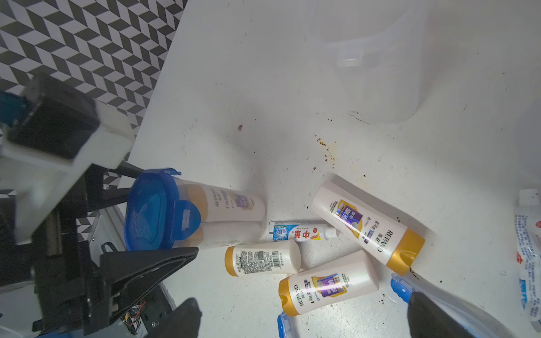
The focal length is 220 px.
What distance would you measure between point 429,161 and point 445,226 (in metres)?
0.06

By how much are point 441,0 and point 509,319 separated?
0.30m

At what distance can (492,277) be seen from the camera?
0.16 metres

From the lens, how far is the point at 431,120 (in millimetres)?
214

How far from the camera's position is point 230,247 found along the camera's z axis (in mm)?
310

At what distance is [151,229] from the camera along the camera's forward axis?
202 mm

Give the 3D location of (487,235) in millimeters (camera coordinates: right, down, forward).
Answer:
(193, 55, 170)

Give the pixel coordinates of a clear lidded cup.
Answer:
(180, 214)

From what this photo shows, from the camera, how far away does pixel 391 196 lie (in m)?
0.22

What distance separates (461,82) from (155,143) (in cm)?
55.9

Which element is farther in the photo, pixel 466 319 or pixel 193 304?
pixel 466 319

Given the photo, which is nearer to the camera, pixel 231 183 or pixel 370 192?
pixel 370 192

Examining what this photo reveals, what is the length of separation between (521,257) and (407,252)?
84 millimetres

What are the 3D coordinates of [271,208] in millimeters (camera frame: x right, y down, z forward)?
(4, 54, 305)

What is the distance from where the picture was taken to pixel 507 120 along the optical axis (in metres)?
0.18

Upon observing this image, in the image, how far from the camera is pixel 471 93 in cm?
19.9

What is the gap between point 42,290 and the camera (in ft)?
0.49

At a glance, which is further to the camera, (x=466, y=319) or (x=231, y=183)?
(x=231, y=183)
